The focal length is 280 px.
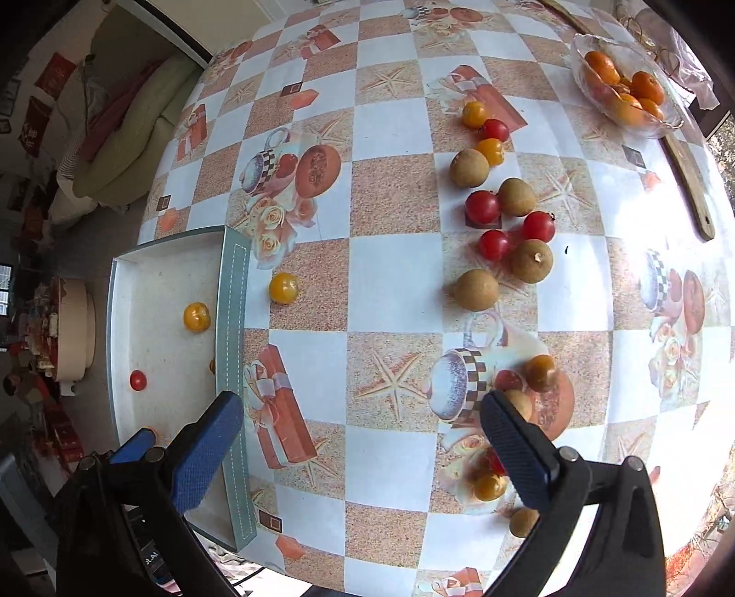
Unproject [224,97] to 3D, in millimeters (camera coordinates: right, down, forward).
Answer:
(-185, -296, 267)

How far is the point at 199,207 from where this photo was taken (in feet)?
0.825

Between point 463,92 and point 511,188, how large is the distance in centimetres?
11.7

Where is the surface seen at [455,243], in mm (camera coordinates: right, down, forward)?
(62, -46, 174)

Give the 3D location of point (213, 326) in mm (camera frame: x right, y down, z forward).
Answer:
(-129, 11, 224)

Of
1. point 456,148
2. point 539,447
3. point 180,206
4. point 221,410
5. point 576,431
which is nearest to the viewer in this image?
point 539,447

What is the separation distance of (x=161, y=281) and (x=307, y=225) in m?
0.183

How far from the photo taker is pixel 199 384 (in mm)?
224

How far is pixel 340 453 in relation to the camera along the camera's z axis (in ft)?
0.615

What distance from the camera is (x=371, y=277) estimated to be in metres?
0.190

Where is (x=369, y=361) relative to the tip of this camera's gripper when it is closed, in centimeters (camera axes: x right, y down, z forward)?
(0.5, -0.5, 5.7)

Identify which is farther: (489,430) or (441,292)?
(441,292)

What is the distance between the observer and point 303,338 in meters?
0.202

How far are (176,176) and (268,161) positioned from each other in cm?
15.5

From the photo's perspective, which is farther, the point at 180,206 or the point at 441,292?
the point at 180,206

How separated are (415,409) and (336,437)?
0.061 metres

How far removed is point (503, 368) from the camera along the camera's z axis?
16.0 cm

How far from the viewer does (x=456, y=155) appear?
159 mm

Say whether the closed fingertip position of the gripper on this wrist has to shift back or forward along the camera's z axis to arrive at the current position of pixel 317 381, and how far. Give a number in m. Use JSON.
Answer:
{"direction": "forward", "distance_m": 0.067}

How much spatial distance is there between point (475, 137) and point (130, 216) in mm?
1926

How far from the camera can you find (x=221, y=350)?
0.618 feet

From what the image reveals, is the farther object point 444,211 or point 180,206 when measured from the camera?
point 180,206

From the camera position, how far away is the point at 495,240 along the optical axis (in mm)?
151

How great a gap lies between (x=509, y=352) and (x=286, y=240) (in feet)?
0.592

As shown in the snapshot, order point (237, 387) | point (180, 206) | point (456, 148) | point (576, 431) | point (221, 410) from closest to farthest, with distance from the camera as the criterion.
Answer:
point (221, 410), point (576, 431), point (456, 148), point (237, 387), point (180, 206)

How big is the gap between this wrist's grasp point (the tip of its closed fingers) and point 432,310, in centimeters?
7.5

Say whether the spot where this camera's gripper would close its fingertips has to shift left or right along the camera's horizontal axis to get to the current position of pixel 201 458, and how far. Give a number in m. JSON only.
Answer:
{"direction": "left", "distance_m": 0.050}
